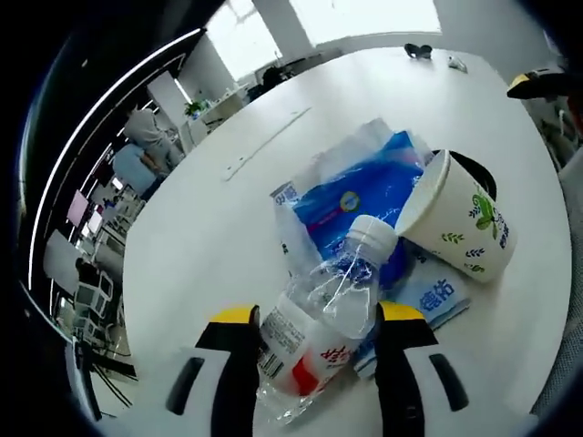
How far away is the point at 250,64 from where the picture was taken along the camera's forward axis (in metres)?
2.619

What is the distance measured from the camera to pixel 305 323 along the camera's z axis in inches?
3.59

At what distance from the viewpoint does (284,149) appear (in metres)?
0.342

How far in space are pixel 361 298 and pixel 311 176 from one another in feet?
0.326

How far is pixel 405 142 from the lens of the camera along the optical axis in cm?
15.1

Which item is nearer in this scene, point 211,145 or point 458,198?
point 458,198

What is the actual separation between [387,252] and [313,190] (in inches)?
2.97

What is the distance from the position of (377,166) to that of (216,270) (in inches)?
8.97

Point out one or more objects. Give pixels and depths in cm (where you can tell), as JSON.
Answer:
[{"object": "white tabletop", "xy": [209, 228], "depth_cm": 29.0}, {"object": "clear water bottle", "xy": [318, 318]}, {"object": "tilted paper cup", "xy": [459, 224], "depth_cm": 8.2}]

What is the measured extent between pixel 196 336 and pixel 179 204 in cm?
36.3

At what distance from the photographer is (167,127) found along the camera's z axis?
143.83 inches

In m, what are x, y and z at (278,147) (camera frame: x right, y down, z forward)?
(-0.065, -0.154, 0.360)

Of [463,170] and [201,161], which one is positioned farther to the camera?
[201,161]

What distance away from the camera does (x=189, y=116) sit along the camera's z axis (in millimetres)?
2480

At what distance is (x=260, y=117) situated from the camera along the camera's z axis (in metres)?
0.554

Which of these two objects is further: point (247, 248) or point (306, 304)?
point (247, 248)

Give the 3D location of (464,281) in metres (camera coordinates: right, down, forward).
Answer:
(0.116, 0.044, 0.107)

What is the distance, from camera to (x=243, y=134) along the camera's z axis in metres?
0.513
